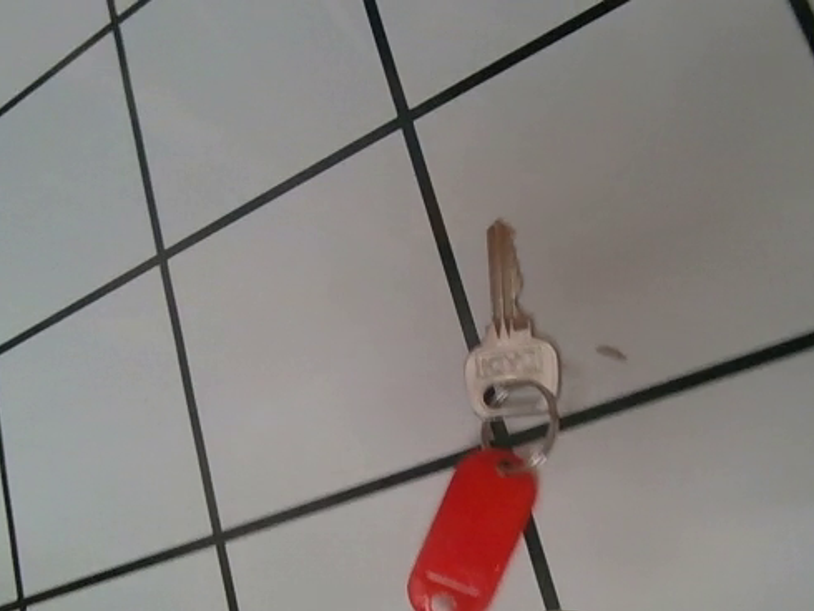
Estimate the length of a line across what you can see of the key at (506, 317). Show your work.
Physical span ≈ 5.2 cm
Edge pixels: (498, 221), (515, 413)
Span in pixels = sqrt((515 - 498)^2 + (413 - 221)^2) = 193 px
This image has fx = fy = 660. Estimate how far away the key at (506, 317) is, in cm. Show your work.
Depth = focal length * physical span / span in pixels = 660 * 5.2 / 193 = 17.8 cm
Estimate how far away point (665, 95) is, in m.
0.162
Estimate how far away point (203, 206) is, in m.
0.222
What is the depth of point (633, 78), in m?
0.166
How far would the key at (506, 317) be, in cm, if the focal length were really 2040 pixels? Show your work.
Depth = focal length * physical span / span in pixels = 2040 * 5.2 / 193 = 55.0 cm
